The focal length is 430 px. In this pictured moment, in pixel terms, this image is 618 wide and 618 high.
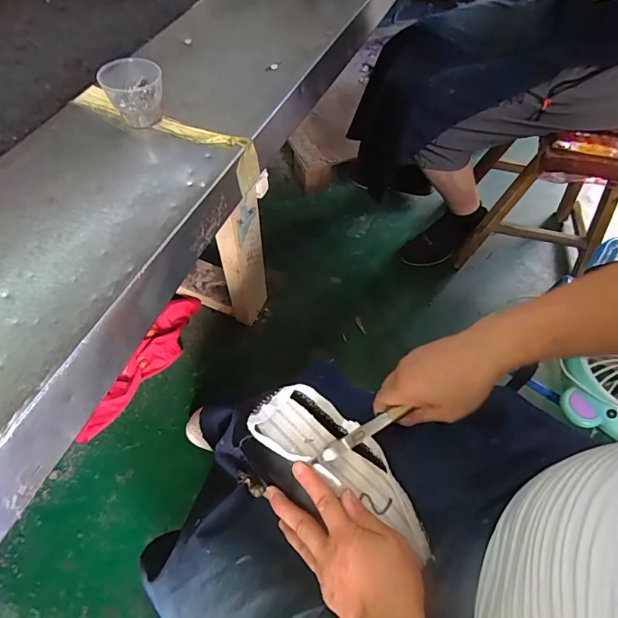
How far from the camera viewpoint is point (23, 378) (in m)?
0.329

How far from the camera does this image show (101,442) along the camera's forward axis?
981mm

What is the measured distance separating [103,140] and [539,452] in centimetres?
56.9

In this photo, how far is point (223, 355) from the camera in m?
1.110

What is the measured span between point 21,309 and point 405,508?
0.402 meters

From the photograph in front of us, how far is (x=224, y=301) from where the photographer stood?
1080 mm

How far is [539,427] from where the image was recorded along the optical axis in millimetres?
460

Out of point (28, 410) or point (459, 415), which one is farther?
point (459, 415)

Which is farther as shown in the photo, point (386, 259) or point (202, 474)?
point (386, 259)

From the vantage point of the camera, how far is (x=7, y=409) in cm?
31.6

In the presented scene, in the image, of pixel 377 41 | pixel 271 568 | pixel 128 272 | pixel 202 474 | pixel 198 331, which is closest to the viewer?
pixel 128 272

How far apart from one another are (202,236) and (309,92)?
270mm

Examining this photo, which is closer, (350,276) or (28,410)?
(28,410)

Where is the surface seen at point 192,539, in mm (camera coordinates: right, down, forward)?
(-127, 252, 465)

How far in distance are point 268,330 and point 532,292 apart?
76.2 centimetres

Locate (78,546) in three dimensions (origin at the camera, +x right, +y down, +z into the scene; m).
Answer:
(-0.474, 0.486, 0.874)

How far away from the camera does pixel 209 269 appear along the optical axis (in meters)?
1.125

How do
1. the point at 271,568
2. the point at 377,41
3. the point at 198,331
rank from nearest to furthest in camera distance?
the point at 271,568
the point at 198,331
the point at 377,41

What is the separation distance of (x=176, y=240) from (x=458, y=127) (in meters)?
0.704

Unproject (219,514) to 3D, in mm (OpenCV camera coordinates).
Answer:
(-101, 232, 481)

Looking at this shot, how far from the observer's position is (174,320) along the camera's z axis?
3.570 feet

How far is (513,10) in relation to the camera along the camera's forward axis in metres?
0.870
